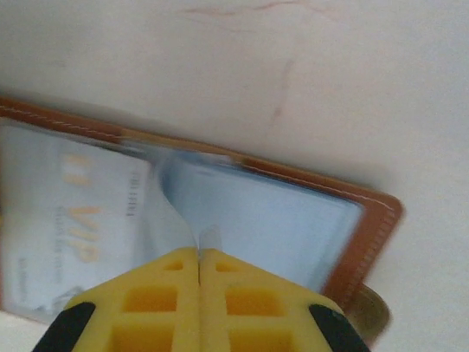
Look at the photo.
the pale VIP card at <72, 195> width across - 5 centimeters
the pale VIP card at <72, 195> depth estimate - 13 centimeters
